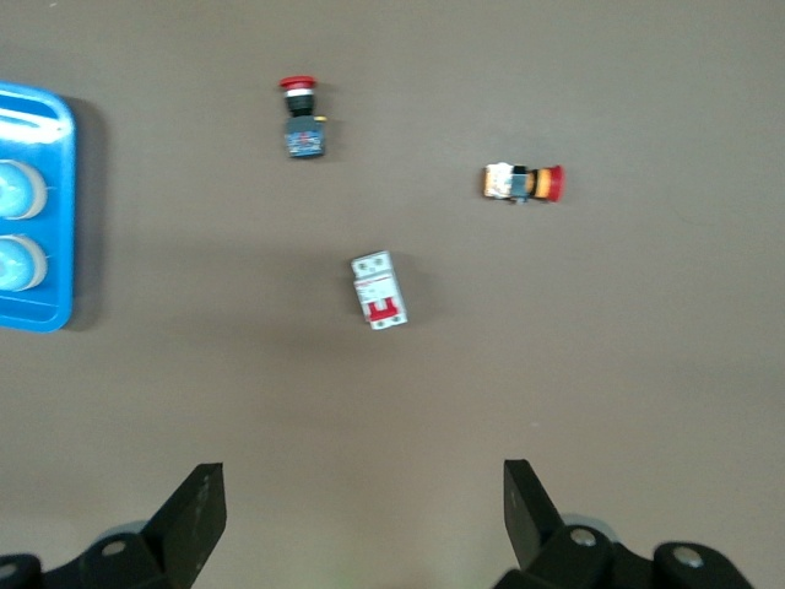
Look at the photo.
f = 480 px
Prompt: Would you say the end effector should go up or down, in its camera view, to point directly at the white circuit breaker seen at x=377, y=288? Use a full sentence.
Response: As shown by the wrist cam, the gripper reaches the white circuit breaker seen at x=377, y=288 in aim by moving up.

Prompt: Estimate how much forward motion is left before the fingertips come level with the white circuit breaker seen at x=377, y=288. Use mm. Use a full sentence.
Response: The forward distance from the fingertips along the approach axis to the white circuit breaker seen at x=377, y=288 is 317 mm.

